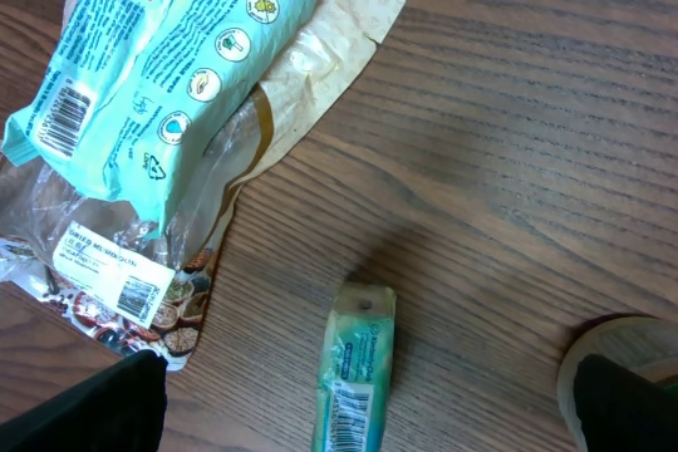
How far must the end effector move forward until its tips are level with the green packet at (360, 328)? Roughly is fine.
about 5 centimeters
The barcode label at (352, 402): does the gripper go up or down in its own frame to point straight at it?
down
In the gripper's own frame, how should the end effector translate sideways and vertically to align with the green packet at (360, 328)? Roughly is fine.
1 centimeter left, 3 centimeters down
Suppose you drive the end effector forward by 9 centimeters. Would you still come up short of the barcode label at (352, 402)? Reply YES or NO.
NO
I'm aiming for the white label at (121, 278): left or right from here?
left
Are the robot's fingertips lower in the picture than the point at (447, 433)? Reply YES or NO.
NO
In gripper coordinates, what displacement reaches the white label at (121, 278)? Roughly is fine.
12 centimeters left, 3 centimeters down and 8 centimeters forward
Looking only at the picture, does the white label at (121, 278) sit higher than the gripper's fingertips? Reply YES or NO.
YES
